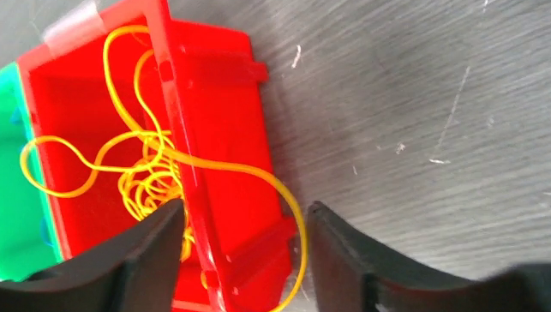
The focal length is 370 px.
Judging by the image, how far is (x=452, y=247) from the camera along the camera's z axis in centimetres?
17.9

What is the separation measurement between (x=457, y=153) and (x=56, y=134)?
216mm

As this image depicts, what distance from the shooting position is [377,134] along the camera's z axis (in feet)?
0.618

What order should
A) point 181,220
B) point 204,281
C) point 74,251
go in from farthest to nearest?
point 74,251, point 204,281, point 181,220

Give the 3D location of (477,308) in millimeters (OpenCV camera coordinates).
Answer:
(24, 18, 44)

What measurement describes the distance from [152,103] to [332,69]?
0.120 meters

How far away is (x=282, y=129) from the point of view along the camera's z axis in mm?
214

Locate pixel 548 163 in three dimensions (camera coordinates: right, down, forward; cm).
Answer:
(11.0, 0.3, 15.6)

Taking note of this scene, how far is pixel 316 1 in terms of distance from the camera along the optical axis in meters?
0.192

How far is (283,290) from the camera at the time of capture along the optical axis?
0.686 ft

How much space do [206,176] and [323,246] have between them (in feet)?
0.212

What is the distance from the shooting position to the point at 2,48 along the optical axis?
1.181ft

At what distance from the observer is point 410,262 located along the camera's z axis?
8.6 cm

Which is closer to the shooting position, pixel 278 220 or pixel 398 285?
pixel 398 285

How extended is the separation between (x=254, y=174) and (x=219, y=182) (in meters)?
0.028

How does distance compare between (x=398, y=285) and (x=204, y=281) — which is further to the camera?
(x=204, y=281)

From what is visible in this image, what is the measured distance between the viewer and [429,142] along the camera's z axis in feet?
0.581

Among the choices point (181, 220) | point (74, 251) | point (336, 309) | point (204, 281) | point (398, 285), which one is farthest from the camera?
point (74, 251)

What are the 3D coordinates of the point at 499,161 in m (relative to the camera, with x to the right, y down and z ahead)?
(0.096, 0.002, 0.164)

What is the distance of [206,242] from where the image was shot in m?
0.155

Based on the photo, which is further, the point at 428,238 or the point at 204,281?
the point at 428,238

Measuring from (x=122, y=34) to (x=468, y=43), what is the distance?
0.153 m

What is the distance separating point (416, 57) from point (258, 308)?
0.139m
